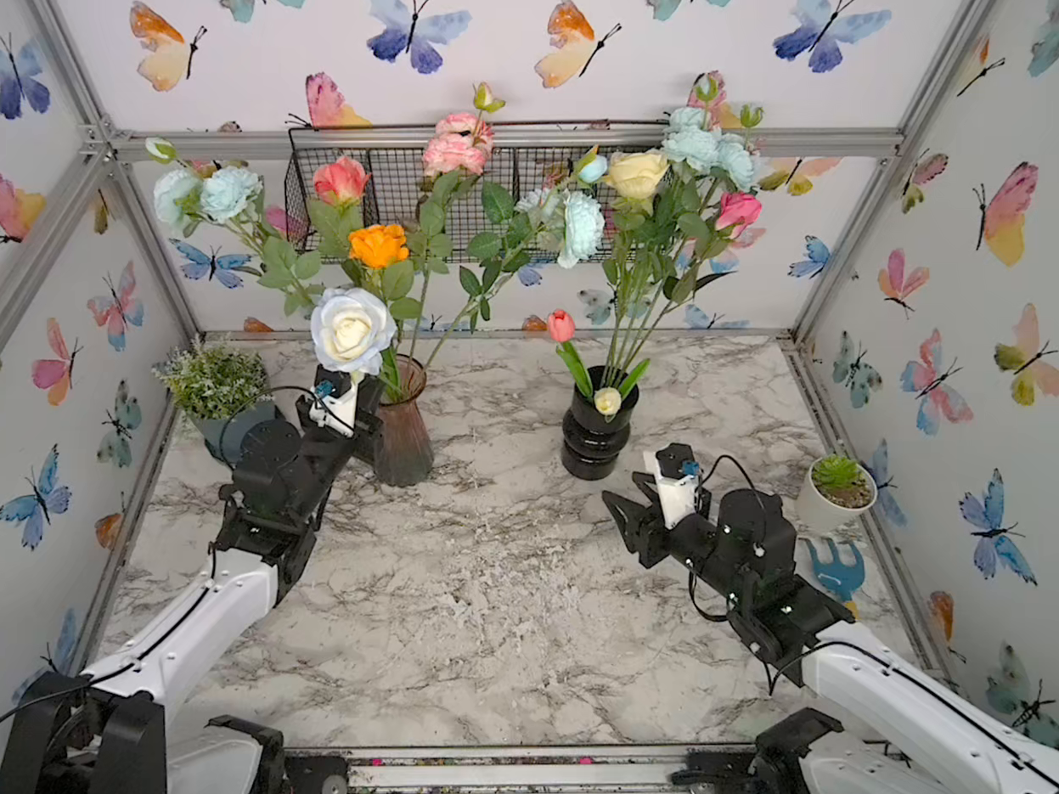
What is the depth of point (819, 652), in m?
0.561
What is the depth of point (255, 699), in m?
0.829
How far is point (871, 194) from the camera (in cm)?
101.2
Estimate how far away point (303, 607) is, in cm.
89.9
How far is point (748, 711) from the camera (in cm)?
81.4
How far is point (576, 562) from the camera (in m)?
0.940
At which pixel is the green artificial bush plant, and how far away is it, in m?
(213, 382), 0.934 m
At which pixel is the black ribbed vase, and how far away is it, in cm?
(599, 415), 78.8 cm
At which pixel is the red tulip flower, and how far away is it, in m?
(562, 326), 0.823 m
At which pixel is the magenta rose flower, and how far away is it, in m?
(739, 210), 0.782 m
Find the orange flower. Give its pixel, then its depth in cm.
(379, 245), 81.4 cm
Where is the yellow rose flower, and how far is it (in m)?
(634, 175), 0.785 m
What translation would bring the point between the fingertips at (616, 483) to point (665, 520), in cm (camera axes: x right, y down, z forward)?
3.2, 2.7, -9.9
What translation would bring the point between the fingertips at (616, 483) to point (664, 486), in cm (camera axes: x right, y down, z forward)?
2.8, -1.2, -10.9
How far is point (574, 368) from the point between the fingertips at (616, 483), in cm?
17.7
